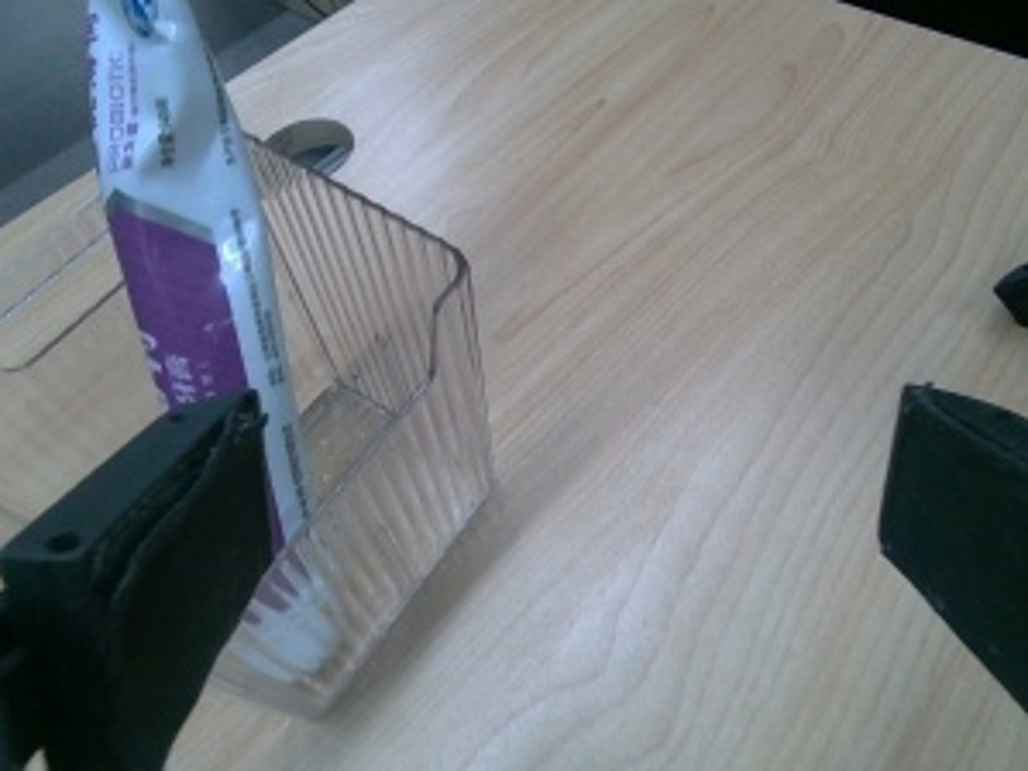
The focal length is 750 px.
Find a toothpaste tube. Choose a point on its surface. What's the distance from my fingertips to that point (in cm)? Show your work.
Where the fingertips would meet: pixel (562, 432), depth ≈ 11.4 cm
Toothpaste tube: pixel (177, 180), depth ≈ 17.7 cm
Forward = object depth − fingertip depth = 17.7 − 11.4 = 6.3 cm
Right of the fingertips ≈ -8.6 cm
Down from the fingertips ≈ -5.5 cm
Distance = √(forward² + right² + down²) = √(6.3² + (-8.6)² + (-5.5)²) = 12.0 cm
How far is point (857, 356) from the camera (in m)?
0.270
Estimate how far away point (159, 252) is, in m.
0.179
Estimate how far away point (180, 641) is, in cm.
7.3
